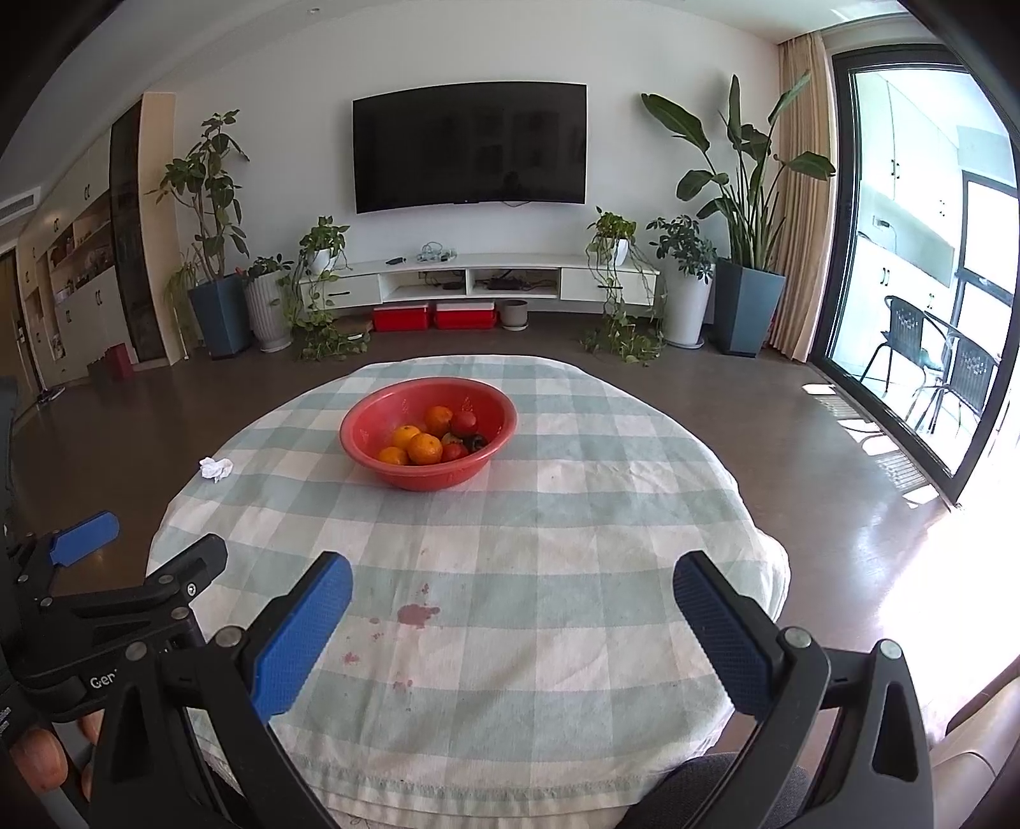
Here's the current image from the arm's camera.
the red perforated plastic bowl at pixel (366, 430), width
Measure in cm. A rough figure will do. Spell it out.
eighteen centimetres

distance camera the red perforated plastic bowl at pixel (366, 430)
Measure in cm. A rough figure will do. Spell it out.
forty-five centimetres

